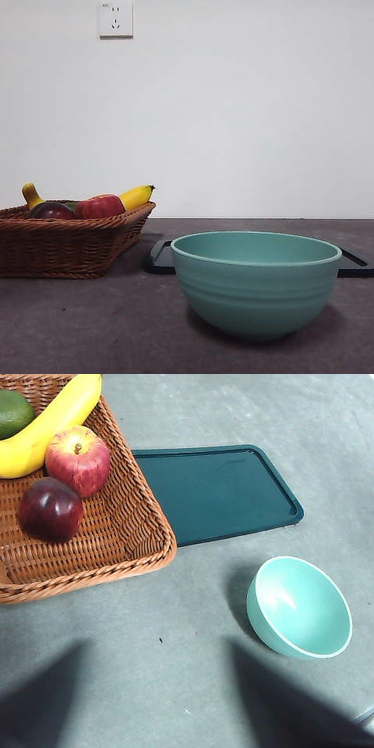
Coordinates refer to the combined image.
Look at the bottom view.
Exercise: find the lateral displacement from the fingertips to the wicker basket near <137, 503>.
left by 2.4 cm
how far till the fingertips are even with the plum near <51, 508>
22.5 cm
If the gripper moves 14 cm in the direction it points, is it still short of the wicker basket near <137, 503>, or not?
yes
Sighting down the gripper, is the plum near <51, 508> within 5 cm of that line?
no
Current distance from fingertips to the red apple near <78, 460>?
29.0 cm
